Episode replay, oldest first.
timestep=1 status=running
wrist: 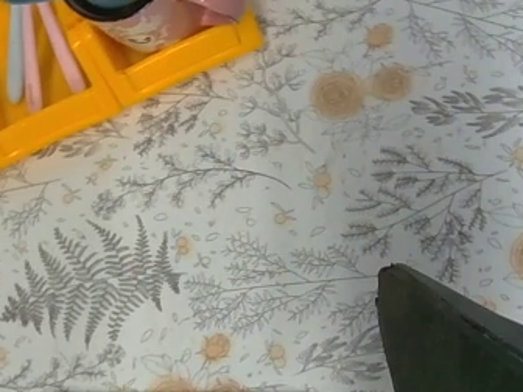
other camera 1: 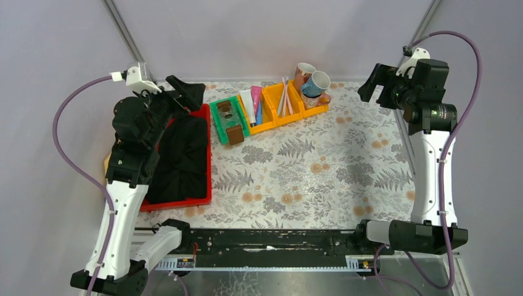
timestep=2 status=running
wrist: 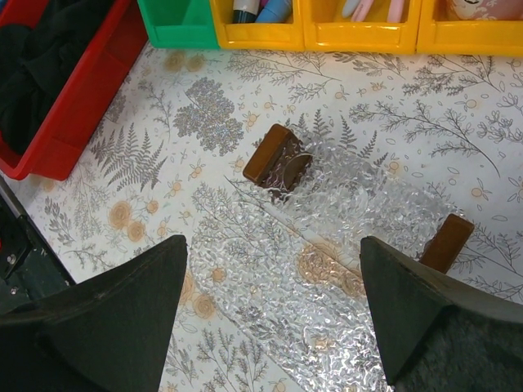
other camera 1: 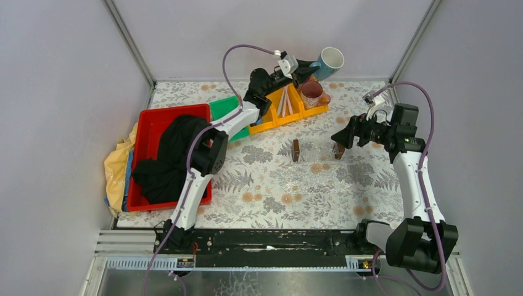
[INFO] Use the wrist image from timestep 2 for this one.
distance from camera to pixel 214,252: 41.9cm
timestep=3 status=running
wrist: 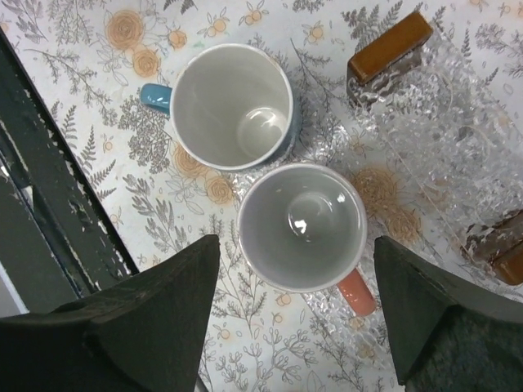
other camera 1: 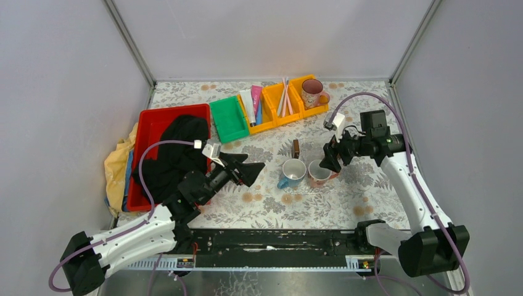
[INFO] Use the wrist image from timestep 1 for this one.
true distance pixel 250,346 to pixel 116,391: 11.2cm
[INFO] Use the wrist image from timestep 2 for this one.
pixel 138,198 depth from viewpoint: 49.3cm
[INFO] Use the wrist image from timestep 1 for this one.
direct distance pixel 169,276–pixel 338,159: 15.8cm
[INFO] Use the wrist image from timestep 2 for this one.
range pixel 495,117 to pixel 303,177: 19.5cm
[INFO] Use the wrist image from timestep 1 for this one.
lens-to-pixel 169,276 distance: 52.3cm
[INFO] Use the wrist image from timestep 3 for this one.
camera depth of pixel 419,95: 30.1cm
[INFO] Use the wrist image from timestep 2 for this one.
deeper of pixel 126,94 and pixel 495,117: Pixel 126,94
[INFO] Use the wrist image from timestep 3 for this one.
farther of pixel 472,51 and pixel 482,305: Pixel 472,51
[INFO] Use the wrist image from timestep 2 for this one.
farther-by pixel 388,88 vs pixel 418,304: 29.3cm
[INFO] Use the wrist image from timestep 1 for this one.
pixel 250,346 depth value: 50.1cm
